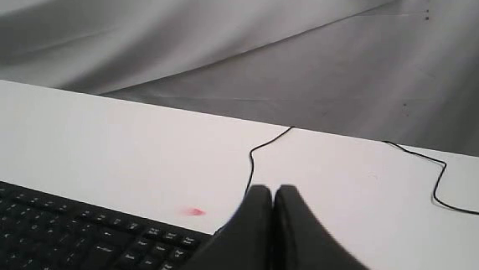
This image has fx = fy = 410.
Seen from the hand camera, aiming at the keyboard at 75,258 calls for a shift down.
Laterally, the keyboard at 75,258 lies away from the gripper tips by seventeen centimetres left.
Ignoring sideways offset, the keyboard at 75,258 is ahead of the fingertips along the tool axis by twenty-one centimetres.
